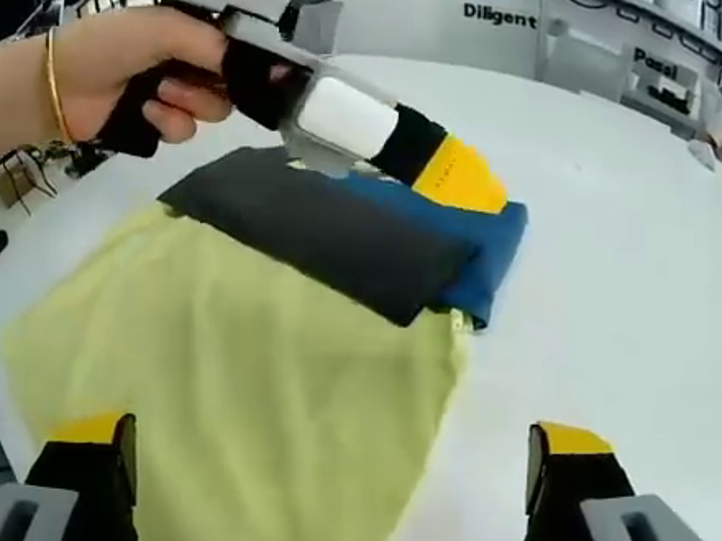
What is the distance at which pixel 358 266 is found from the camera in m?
0.255

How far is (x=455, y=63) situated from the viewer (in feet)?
7.145

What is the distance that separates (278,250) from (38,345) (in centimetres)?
23.7

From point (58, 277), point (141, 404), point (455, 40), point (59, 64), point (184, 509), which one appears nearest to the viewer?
point (59, 64)

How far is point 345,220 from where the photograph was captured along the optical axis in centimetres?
29.3

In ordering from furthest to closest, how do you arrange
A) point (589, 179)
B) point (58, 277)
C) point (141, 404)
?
1. point (589, 179)
2. point (58, 277)
3. point (141, 404)

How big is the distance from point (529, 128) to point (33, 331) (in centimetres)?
70.3

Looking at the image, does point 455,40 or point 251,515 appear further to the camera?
point 455,40

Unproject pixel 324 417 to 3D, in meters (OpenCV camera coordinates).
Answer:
(-0.019, 0.080, 0.175)

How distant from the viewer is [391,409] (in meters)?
0.178

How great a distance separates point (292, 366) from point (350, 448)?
6.1 cm

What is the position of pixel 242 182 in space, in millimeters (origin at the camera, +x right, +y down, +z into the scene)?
(-124, -93, 340)

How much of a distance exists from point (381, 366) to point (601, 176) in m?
0.416

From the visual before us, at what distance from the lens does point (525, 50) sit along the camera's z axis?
74.05 inches

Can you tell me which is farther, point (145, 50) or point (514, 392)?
point (514, 392)

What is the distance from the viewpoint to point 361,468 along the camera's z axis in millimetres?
154

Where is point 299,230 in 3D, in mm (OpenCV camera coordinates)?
(-51, -34, 286)

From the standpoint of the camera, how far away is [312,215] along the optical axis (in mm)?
299

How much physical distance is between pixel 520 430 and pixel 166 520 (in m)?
0.198

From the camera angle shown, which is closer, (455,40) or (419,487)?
(419,487)

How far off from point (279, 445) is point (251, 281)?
12.7cm

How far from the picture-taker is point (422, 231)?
10.89 inches

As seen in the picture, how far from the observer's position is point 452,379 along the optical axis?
0.188 m
